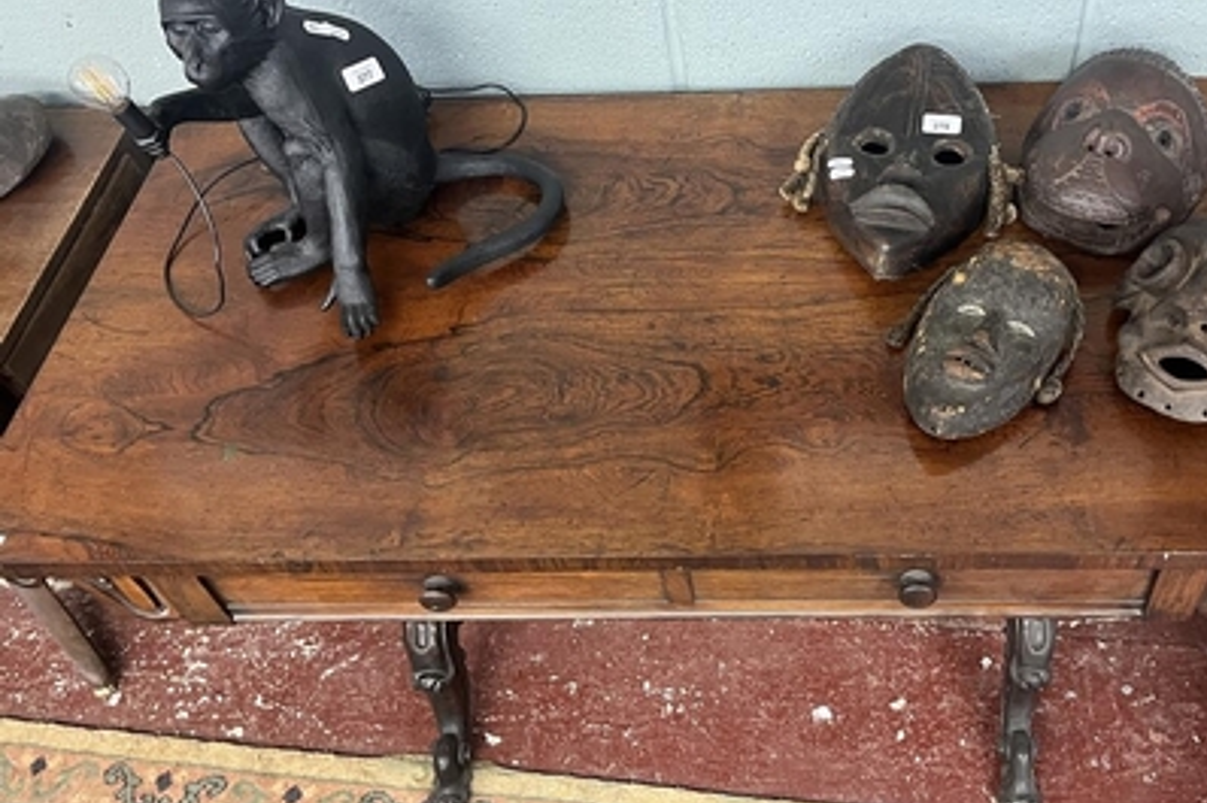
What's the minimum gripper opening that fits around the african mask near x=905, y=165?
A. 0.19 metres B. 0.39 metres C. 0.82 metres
A
